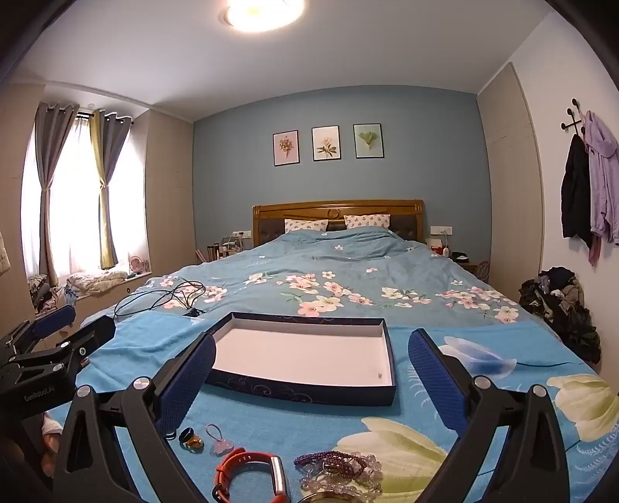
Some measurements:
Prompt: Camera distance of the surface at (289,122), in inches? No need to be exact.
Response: 91 inches.

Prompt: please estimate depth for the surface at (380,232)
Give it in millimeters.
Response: 1985 millimeters.

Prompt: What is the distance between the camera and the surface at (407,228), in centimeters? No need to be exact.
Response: 214 centimeters.

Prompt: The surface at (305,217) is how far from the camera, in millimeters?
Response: 2383 millimeters.

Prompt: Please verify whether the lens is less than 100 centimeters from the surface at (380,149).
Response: No.

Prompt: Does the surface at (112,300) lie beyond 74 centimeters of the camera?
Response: Yes.

